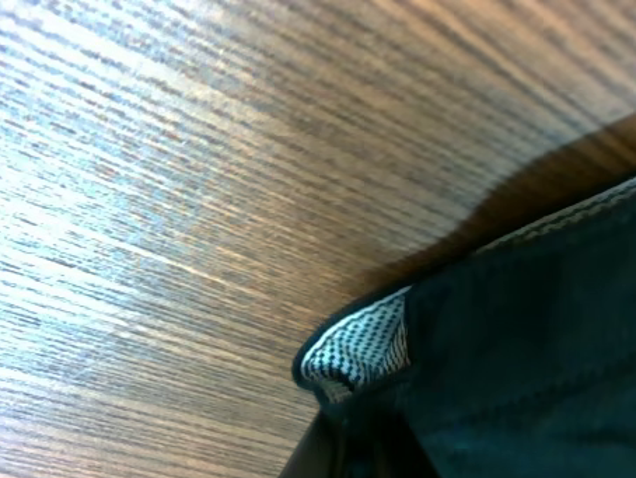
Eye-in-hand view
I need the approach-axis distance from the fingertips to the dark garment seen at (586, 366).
1.1 centimetres or so.

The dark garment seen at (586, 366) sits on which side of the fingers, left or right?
I'm going with right.

